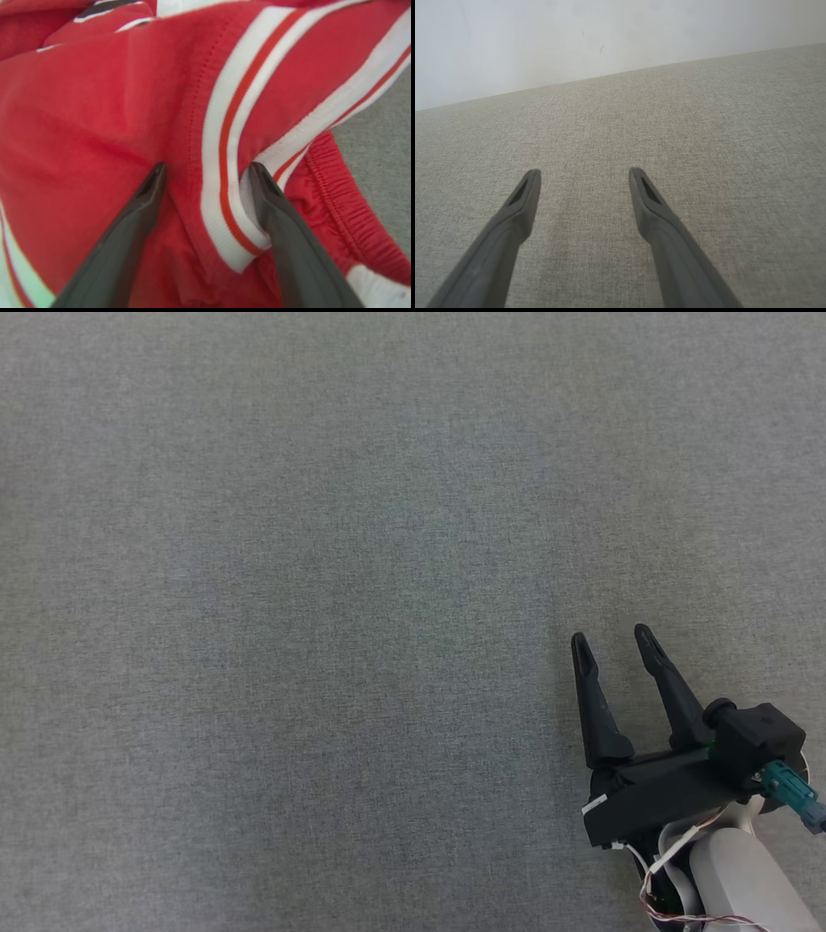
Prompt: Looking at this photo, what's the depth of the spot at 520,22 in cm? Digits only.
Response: 41.2

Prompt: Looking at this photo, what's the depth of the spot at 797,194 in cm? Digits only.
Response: 11.9

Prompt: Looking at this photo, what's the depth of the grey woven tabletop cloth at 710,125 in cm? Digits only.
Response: 17.0

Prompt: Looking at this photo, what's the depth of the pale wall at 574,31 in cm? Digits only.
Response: 42.2

